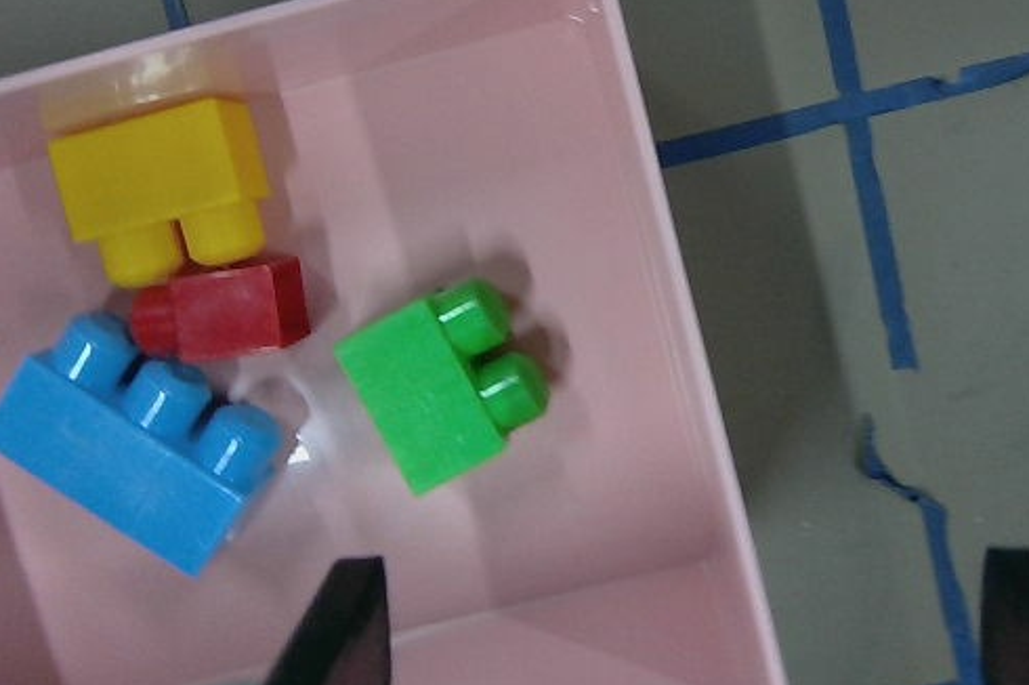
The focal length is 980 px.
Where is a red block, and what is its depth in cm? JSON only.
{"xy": [246, 307], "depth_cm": 35.3}
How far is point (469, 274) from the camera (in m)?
0.379
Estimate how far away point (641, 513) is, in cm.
38.7
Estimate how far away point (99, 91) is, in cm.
30.0
